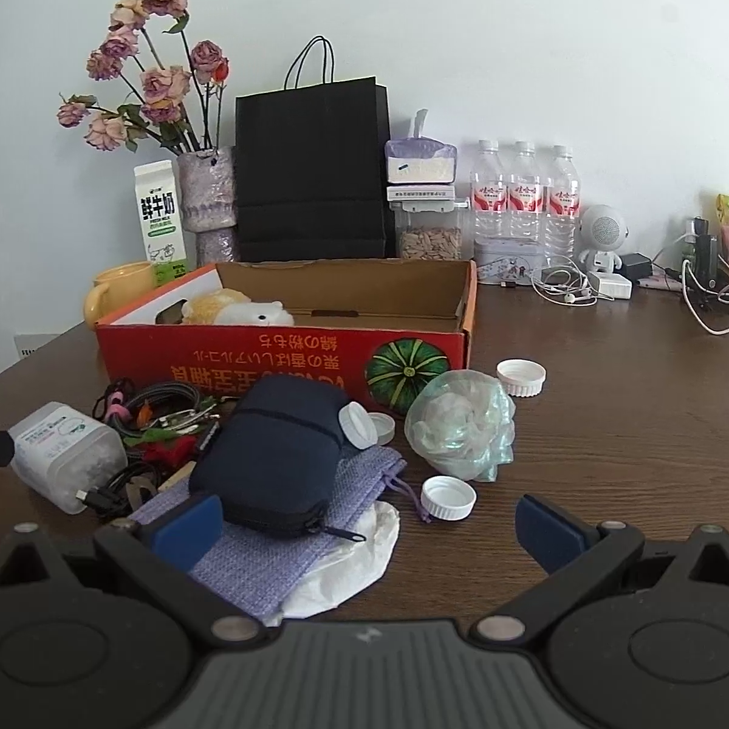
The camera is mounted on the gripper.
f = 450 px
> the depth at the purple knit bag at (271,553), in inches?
About 7.8in.
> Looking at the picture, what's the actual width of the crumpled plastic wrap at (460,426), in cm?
About 6.4cm.
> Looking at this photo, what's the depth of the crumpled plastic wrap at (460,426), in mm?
I'd say 242mm.
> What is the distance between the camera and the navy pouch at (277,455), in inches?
Close to 9.0in.
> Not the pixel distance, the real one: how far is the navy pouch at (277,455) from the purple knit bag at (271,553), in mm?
Estimated: 52mm.
